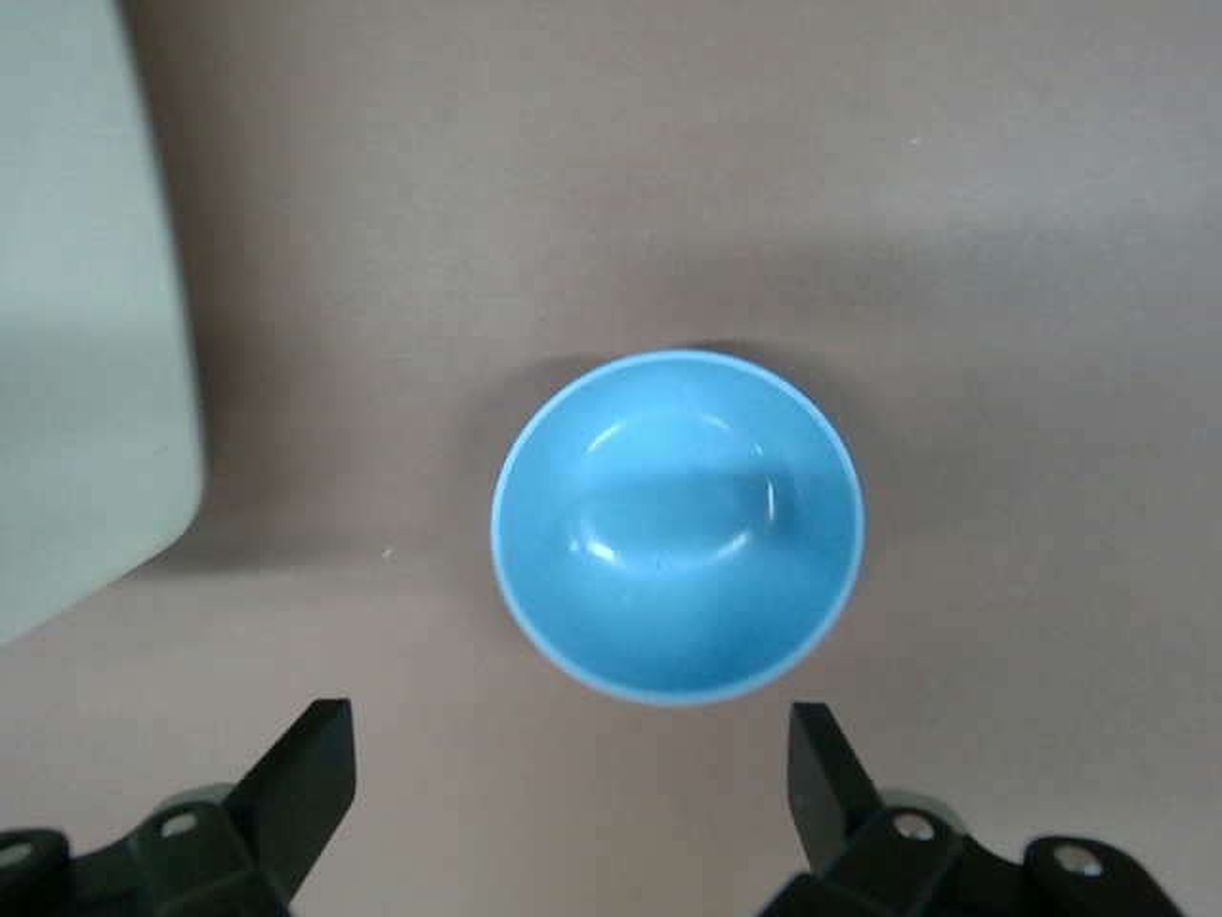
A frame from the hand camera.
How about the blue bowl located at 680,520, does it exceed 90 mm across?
Yes
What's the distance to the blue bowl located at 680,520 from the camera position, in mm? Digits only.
307
